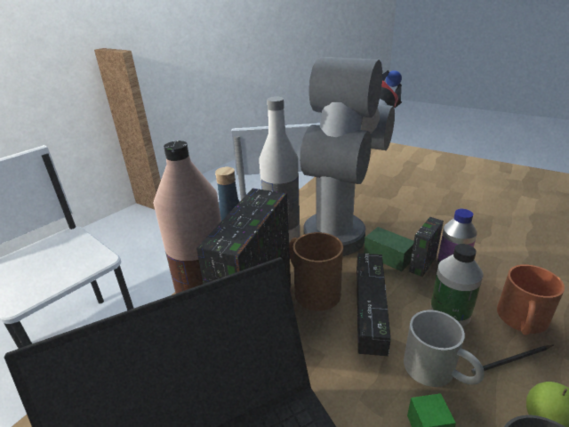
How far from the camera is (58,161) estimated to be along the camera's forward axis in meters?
2.433

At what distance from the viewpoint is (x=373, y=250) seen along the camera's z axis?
2.581ft

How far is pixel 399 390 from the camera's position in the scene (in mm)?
553

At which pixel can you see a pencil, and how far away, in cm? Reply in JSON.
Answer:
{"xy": [514, 358], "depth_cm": 58.0}

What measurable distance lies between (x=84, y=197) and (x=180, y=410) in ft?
8.139

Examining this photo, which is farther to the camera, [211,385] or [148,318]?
[211,385]

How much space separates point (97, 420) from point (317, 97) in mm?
578

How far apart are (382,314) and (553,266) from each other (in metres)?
0.386

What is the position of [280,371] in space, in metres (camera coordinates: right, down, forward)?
(-0.005, 0.207, 0.526)

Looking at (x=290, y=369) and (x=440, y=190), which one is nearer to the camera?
(x=290, y=369)

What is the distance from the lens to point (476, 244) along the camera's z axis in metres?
0.825

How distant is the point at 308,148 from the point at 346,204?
0.135 m

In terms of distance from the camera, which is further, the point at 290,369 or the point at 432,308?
the point at 432,308

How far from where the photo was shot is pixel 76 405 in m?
0.427

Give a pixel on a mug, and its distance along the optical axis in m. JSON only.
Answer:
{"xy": [527, 302], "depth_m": 0.602}

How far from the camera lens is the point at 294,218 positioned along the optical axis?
0.821m

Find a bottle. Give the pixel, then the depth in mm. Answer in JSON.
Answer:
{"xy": [458, 285], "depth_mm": 598}

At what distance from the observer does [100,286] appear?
2.167 m

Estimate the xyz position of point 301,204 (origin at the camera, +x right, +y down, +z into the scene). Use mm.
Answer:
(43, -23, 993)

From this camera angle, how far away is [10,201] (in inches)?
62.88
